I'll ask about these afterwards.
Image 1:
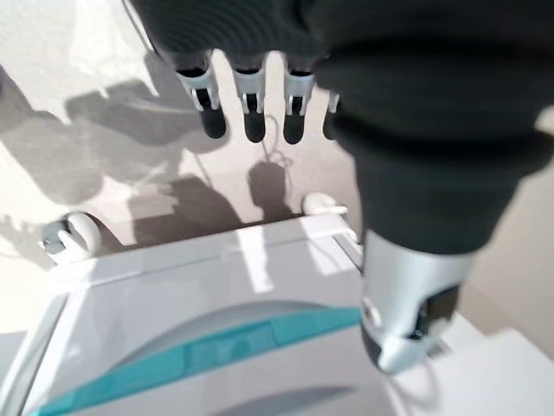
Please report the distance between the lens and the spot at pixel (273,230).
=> approximately 50.8 cm
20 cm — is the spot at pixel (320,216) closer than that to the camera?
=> no
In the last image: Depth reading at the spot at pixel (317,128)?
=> approximately 56.8 cm
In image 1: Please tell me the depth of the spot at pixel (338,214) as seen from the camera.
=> approximately 61.6 cm
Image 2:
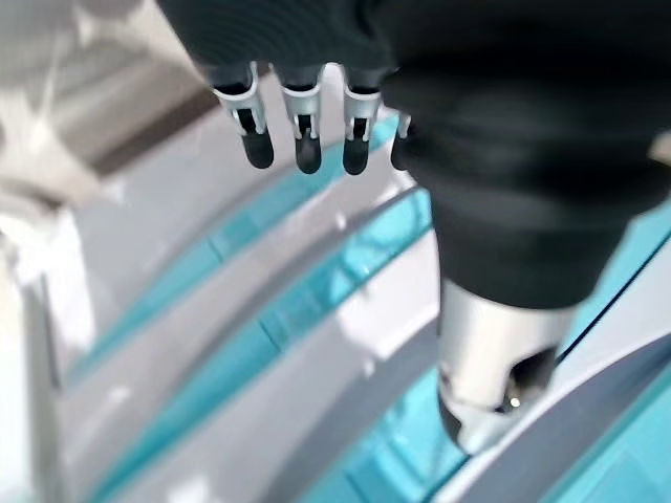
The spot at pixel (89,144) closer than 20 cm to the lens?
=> no
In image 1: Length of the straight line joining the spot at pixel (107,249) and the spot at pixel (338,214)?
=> approximately 50.1 cm
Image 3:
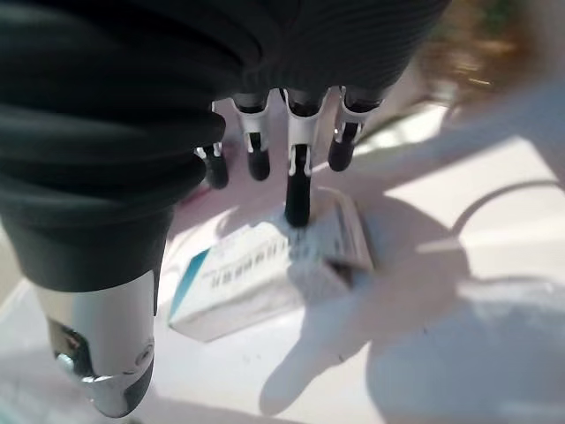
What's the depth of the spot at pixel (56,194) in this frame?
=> approximately 3.7 cm
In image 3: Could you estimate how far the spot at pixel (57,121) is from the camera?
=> approximately 3.2 cm
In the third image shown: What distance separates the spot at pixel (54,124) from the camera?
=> approximately 3.2 cm
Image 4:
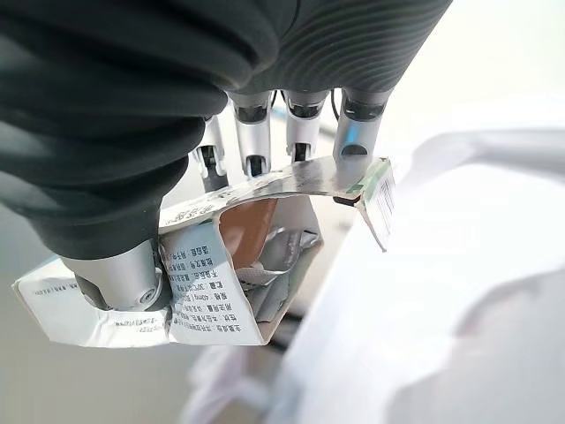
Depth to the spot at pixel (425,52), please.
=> approximately 44.2 cm
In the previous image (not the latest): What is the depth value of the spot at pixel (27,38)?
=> approximately 2.8 cm
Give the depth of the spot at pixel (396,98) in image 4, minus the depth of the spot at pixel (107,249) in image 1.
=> -7.6 cm
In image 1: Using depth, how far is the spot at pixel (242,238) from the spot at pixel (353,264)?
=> approximately 19.6 cm
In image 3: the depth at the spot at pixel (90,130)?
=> approximately 3.4 cm
